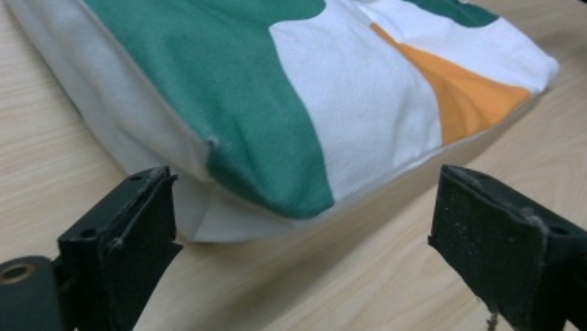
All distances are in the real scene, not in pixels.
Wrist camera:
Say how far pixel (414, 202) is from pixel (456, 295). Tell me briefly.
0.054 metres or so.

Say how far pixel (248, 158) is from pixel (286, 123). Tell me briefly.
0.020 metres or so.

Say how far pixel (352, 238) is from pixel (532, 229). Tell me briefly.
0.113 metres or so.

Which object lies further away from the lens, pixel (414, 202) or pixel (456, 295)? Tell me briefly.
It's pixel (414, 202).

Camera distance of pixel (352, 238)? Tell me briefly.
Roughly 0.176 metres from the viewpoint.

How far back from the lens is pixel (248, 158)? Tell me briefly.
Around 0.100 metres.

